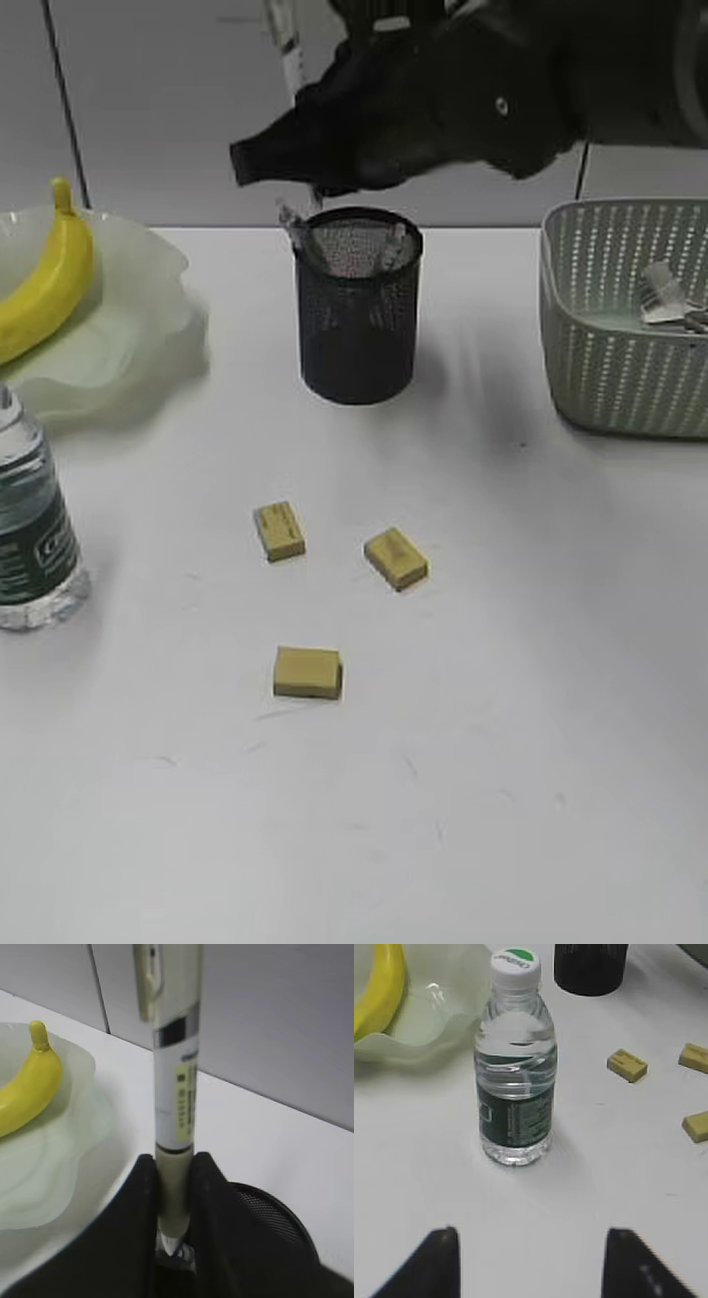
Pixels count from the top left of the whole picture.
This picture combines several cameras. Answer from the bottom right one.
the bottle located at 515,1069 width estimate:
2.2 inches
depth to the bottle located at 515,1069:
14.8 inches
